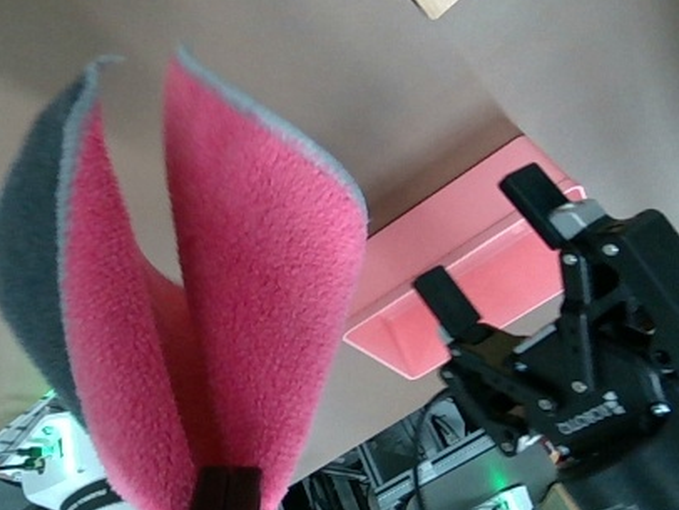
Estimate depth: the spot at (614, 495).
349 mm
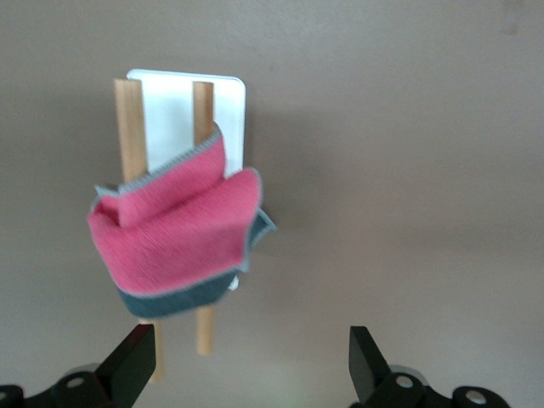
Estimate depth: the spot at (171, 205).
221 mm
